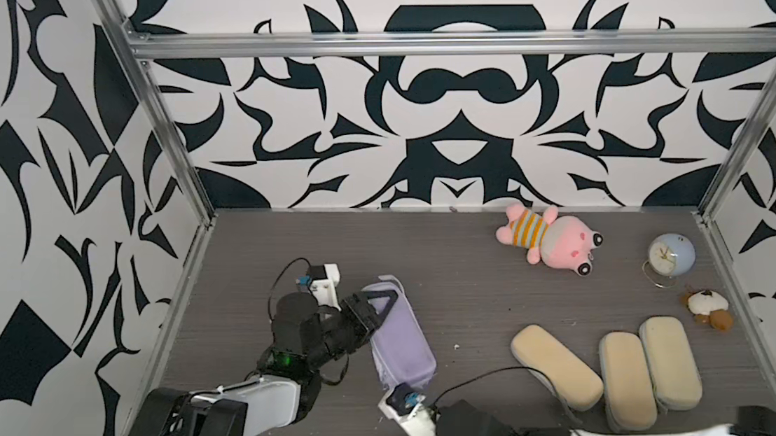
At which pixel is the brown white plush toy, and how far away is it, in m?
(709, 306), 1.031 m
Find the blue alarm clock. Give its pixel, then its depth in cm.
(671, 255), 105.1 cm
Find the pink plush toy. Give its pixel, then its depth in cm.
(557, 241), 109.4 cm
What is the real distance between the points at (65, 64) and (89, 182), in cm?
18.5
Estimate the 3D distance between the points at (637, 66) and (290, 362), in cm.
82.4
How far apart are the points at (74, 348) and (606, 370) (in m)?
0.881
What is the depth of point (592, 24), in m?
0.938
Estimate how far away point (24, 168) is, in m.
0.729
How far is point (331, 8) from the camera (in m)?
0.913
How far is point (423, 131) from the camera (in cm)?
111.7
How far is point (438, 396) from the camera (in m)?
0.685
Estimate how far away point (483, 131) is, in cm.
111.8
